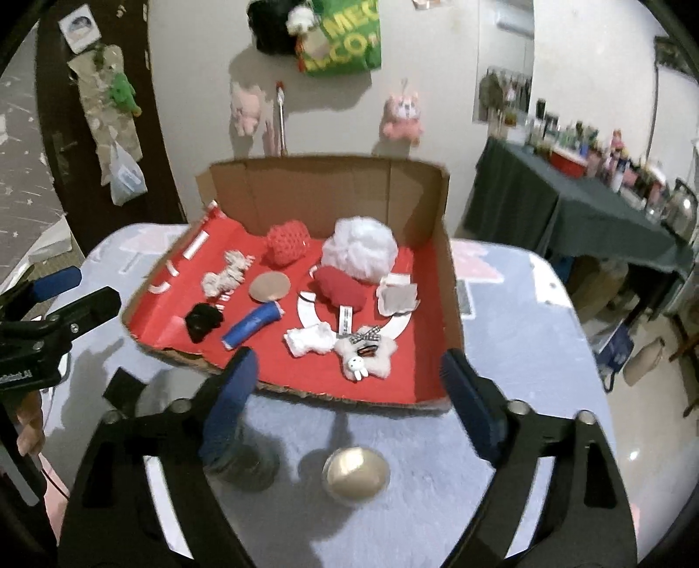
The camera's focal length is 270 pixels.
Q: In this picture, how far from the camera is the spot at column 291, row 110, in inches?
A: 43.8 in
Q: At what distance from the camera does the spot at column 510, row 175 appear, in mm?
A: 845 mm
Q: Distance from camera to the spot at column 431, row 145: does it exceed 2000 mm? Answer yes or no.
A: no
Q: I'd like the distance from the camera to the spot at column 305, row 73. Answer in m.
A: 0.857 m
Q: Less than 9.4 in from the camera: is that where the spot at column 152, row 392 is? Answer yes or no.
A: yes
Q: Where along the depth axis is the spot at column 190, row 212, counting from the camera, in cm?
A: 161.3 cm
